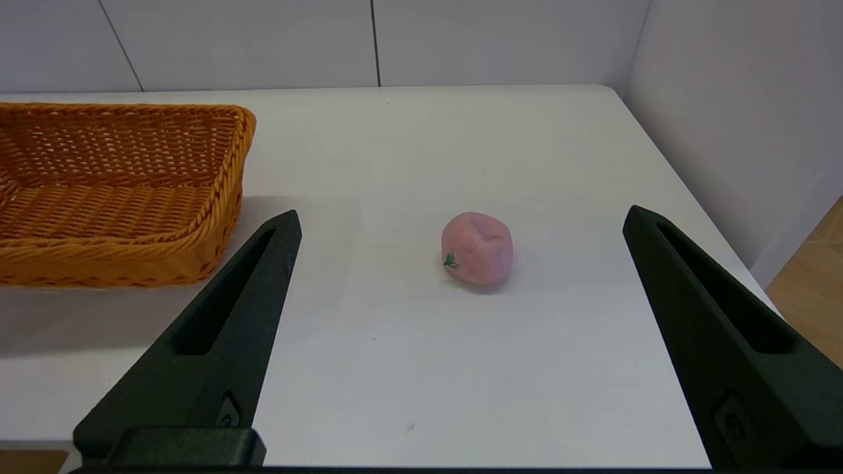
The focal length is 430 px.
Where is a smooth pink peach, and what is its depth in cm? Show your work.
Location: (477, 249)
Edges: (477, 212), (477, 286)
Apparent span = 286 - 212 = 74 px
Physical span ≈ 6.5 cm
Depth = focal length · physical span / apparent span = 430 · 6.5 / 74 = 37.8 cm
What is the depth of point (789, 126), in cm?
36.8
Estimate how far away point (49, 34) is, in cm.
60.9
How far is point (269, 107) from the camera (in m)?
0.618
